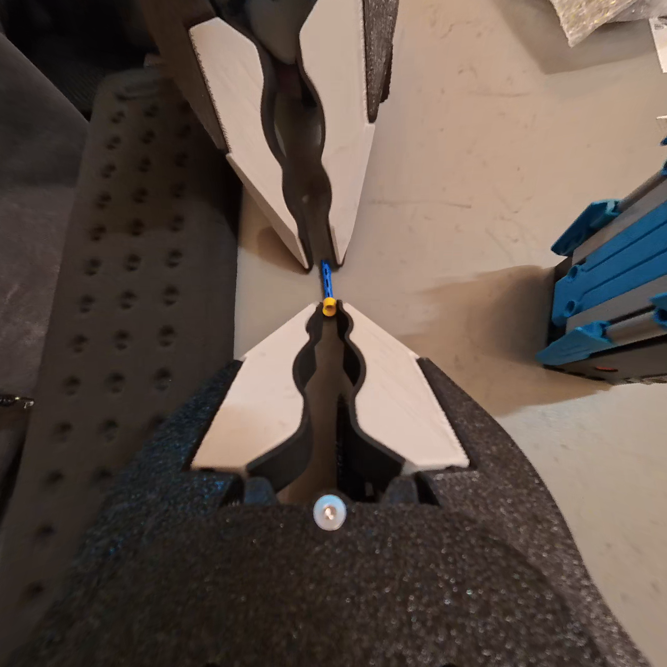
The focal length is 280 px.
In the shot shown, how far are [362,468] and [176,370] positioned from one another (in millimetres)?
104

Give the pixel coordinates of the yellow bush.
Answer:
(328, 307)

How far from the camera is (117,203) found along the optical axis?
163 mm

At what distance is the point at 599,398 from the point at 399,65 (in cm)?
23.7

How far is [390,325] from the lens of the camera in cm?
15.0

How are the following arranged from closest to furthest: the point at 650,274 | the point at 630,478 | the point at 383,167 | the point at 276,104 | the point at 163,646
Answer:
1. the point at 163,646
2. the point at 650,274
3. the point at 630,478
4. the point at 383,167
5. the point at 276,104

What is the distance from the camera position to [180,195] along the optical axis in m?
0.161

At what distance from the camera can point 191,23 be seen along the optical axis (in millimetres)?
105

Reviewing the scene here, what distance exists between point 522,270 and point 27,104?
31.7 cm

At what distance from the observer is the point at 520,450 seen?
66 millimetres

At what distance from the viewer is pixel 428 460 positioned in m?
0.064

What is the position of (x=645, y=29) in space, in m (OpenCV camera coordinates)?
(0.199, -0.194, 0.178)

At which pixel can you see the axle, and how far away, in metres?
(326, 279), 0.156 metres

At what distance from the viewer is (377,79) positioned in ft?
0.359

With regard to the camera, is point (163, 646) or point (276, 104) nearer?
point (163, 646)

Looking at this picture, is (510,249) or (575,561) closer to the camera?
(575,561)

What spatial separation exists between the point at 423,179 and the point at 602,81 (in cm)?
12.7

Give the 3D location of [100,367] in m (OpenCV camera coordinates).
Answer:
(-0.115, 0.017, 0.138)

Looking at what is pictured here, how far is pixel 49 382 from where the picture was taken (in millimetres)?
139
